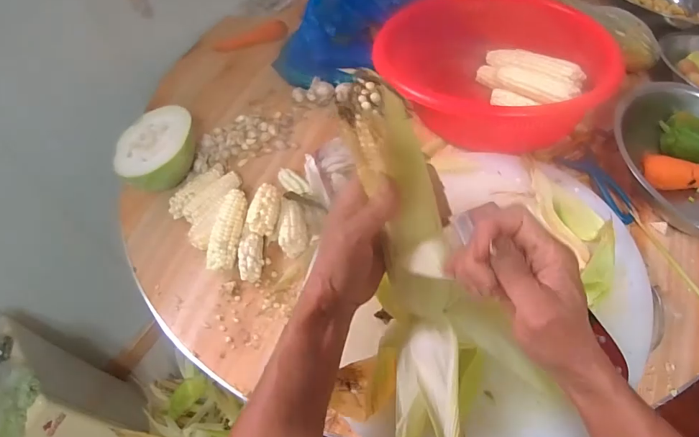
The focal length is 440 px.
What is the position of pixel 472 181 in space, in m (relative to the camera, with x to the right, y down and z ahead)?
(0.170, -0.052, 0.601)

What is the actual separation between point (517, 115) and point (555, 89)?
9.9cm

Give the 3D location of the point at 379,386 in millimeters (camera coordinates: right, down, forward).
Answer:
(28, 167, 420)

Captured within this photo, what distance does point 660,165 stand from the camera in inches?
20.07

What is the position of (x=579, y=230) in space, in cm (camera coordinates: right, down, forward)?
(27.8, 1.2, 48.6)

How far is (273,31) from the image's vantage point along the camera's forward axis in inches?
35.71

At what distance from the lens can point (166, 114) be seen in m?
0.683

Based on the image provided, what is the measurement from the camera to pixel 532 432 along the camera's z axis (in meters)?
0.390

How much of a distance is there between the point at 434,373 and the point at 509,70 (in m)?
0.494

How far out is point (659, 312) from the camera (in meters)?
0.431

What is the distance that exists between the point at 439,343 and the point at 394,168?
15.4 centimetres

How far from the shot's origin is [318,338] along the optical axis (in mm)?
359

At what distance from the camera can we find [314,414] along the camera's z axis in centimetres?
35.0

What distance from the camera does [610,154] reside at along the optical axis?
584mm

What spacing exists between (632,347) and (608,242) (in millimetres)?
126

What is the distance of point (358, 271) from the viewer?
35.3 centimetres
